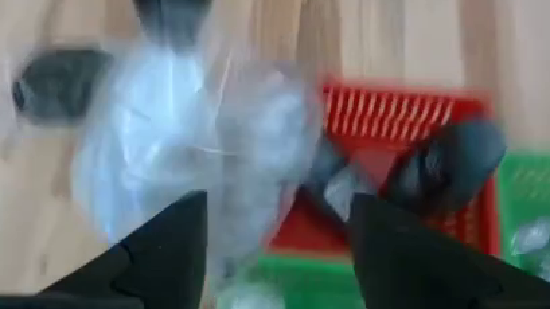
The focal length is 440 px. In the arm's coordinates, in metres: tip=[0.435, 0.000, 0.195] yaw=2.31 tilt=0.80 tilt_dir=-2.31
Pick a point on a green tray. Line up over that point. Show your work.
Green tray: pixel (315, 284)
Going straight down, the gripper lands at: (280, 279)
Error right in the picture ~ 0.022 m
Error up in the picture ~ -0.001 m
Picture right, in the arm's axes = (cos(yaw), sin(yaw)) = (cos(2.31), sin(2.31)) = (-0.674, 0.739)
Picture up, in the arm's axes = (-sin(yaw), cos(yaw)) = (-0.739, -0.674)
Move = error right * picture right + error up * picture up = 0.022 * (-0.674, 0.739) + (-0.001) * (-0.739, -0.674) = (-0.014, 0.017) m
Goal = tip + move = (0.435, 0.000) + (-0.014, 0.017) = (0.421, 0.017) m
Distance to move = sqrt((-0.014)**2 + 0.017**2) = 0.022 m
Lined up already (within 0.02 m)? 0.022 >= 0.02, so no
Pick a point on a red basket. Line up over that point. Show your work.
Red basket: pixel (378, 117)
Going straight down, the gripper lands at: (280, 279)
Error right in the picture ~ 0.072 m
Error up in the picture ~ 0.107 m
Picture right, in the arm's axes = (cos(yaw), sin(yaw)) = (cos(2.31), sin(2.31)) = (-0.674, 0.739)
Picture up, in the arm's axes = (-sin(yaw), cos(yaw)) = (-0.739, -0.674)
Move = error right * picture right + error up * picture up = 0.072 * (-0.674, 0.739) + 0.107 * (-0.739, -0.674) = (-0.128, -0.019) m
Goal = tip + move = (0.435, 0.000) + (-0.128, -0.019) = (0.307, -0.019) m
Distance to move = sqrt((-0.128)**2 + (-0.019)**2) = 0.129 m
Lined up already (within 0.02 m)? 0.129 >= 0.02, so no
